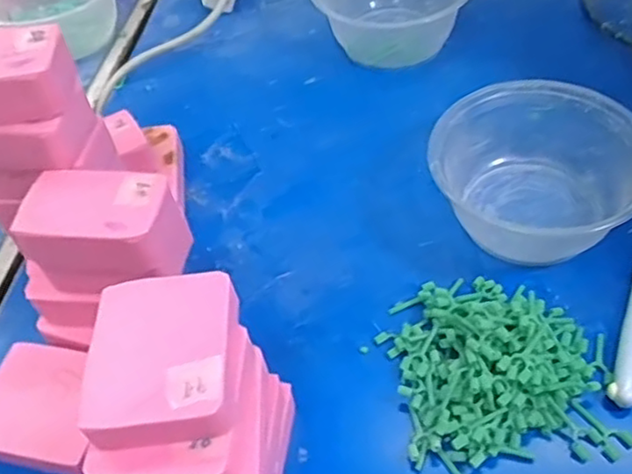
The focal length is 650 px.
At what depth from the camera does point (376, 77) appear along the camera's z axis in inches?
22.15

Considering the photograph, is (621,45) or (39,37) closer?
(39,37)

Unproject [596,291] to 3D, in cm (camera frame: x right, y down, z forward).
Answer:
(17.3, 3.4, 39.1)

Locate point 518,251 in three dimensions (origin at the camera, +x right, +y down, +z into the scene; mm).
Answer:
(130, 9, 412)

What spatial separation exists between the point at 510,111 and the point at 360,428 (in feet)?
0.80

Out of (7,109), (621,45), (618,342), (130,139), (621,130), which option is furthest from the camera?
(621,45)

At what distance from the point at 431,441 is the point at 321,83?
0.33 meters

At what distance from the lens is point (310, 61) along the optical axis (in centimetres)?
57.9

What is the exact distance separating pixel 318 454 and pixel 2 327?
230 mm

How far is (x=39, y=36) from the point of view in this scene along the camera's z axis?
0.34m

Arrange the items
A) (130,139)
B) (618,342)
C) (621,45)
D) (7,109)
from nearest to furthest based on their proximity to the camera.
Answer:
(7,109)
(618,342)
(130,139)
(621,45)

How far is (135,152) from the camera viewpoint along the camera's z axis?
0.46 metres

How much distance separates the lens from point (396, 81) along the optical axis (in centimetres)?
55.6

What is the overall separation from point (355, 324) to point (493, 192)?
0.468ft

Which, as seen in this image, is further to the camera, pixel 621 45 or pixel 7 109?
pixel 621 45

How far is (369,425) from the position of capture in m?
0.35

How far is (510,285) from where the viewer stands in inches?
15.96

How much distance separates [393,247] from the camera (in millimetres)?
437

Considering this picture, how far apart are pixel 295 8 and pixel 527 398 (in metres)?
0.45

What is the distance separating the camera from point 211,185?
0.49 m

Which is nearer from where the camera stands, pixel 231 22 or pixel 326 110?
pixel 326 110

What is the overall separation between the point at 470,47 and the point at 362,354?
1.017 ft

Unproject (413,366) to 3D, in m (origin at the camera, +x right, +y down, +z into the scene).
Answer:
(0.056, 0.074, 0.367)
